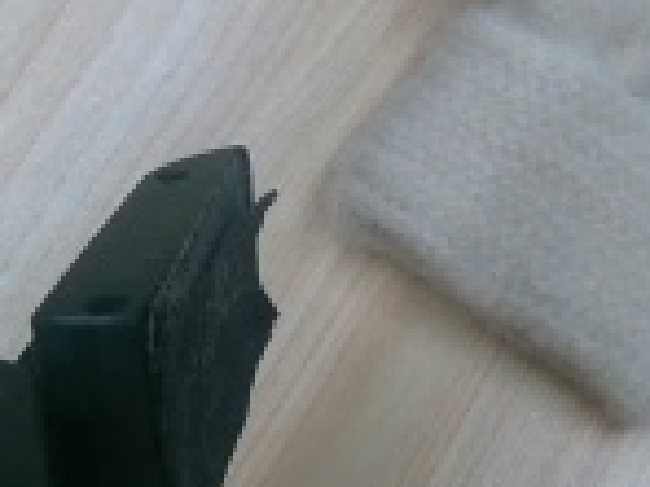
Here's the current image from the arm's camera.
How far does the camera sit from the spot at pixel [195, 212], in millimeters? 95 millimeters
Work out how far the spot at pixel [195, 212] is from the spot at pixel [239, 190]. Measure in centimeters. 0.9 centimeters
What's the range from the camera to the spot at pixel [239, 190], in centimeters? 10.3 centimeters
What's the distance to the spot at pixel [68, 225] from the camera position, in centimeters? 18.5 centimeters
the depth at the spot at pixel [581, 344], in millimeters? 165 millimeters
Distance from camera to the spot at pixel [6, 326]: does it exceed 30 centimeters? No
